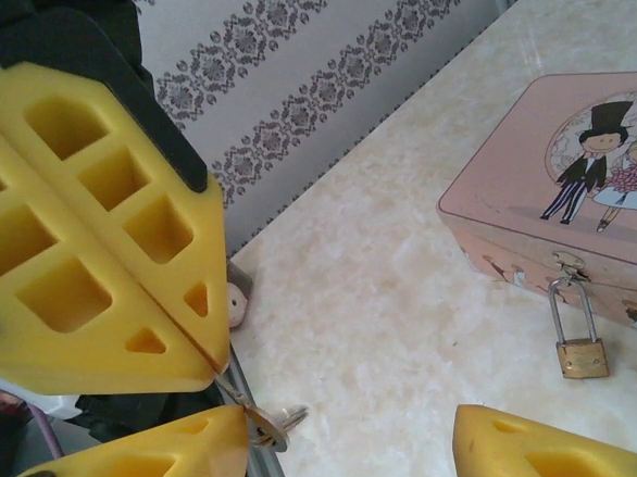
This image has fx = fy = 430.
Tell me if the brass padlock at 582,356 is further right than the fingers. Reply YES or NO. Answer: YES
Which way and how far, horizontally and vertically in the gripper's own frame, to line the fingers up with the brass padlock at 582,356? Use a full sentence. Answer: To line the gripper up with the brass padlock at 582,356 in its own frame, it should move 16.4 cm to the right and 11.5 cm down.
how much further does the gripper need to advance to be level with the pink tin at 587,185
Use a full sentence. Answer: The approach-axis offset between the TCP and the pink tin at 587,185 is 22.6 cm.
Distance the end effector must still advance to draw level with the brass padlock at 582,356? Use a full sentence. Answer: In the pointing direction, the distance still to close between the jaws and the brass padlock at 582,356 is 17.1 cm.
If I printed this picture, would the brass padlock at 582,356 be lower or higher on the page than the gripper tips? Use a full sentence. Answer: The brass padlock at 582,356 is higher in the picture.
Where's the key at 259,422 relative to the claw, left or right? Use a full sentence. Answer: The side of the gripper that the key at 259,422 is on is the left.
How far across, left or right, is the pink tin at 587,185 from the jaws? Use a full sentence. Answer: Seen from the wrist camera, the pink tin at 587,185 is offset from the fingertips by 17.0 cm to the right.
